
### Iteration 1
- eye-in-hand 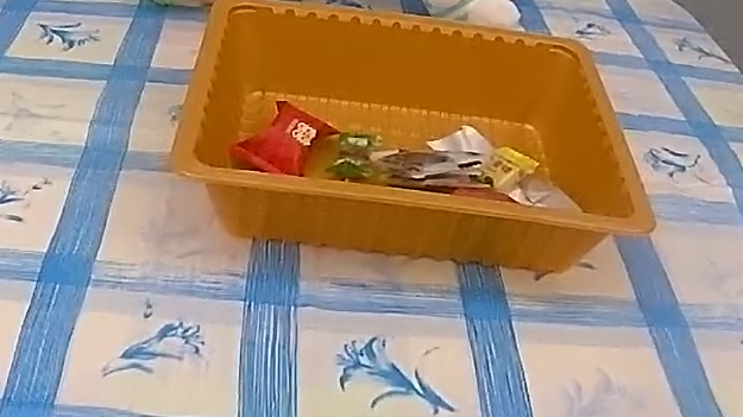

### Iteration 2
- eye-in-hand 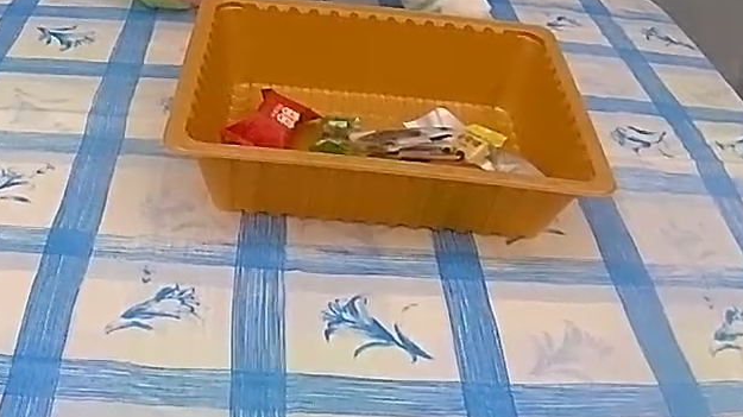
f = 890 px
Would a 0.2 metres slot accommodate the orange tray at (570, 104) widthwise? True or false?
False
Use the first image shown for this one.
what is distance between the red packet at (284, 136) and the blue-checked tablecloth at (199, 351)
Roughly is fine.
Approx. 0.17 metres
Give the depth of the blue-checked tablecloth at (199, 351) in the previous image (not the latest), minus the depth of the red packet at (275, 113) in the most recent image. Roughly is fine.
-0.16 metres
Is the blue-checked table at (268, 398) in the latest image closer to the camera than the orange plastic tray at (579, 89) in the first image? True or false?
True
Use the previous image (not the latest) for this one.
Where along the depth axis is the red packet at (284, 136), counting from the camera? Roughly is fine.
Approx. 0.56 metres
